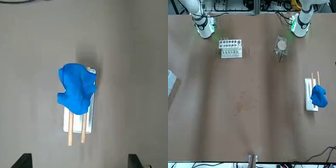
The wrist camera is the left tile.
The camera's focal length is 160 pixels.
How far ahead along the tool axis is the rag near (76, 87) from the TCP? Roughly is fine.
Approximately 28 cm.

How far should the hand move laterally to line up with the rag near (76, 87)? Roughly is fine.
Roughly 3 cm left for the rag near (76, 87).

